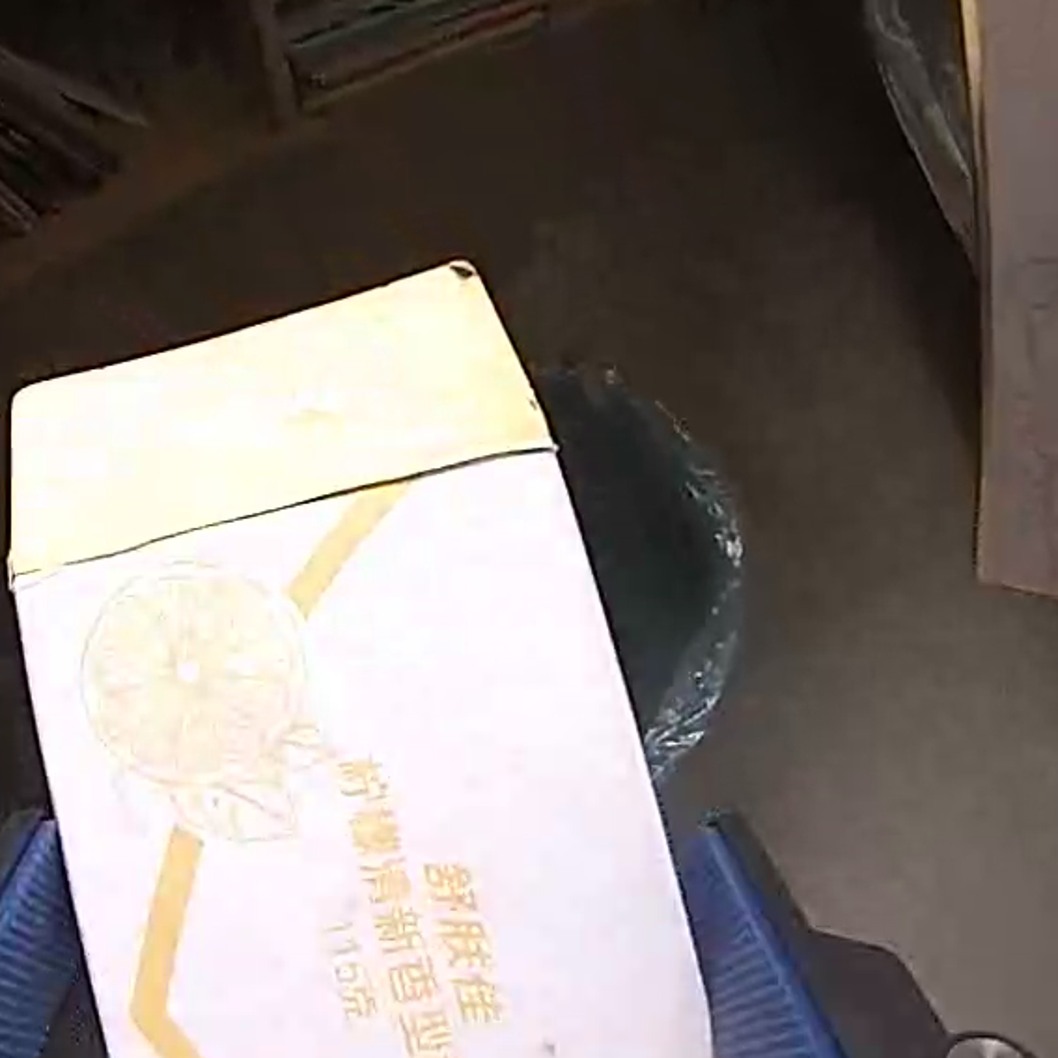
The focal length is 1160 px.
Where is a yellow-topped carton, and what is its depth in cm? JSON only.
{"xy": [359, 879], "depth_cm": 11.0}
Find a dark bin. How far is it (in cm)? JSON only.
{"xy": [676, 562], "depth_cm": 61.9}
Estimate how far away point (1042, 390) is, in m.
0.116
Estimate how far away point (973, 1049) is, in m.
0.073
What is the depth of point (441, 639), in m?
0.115
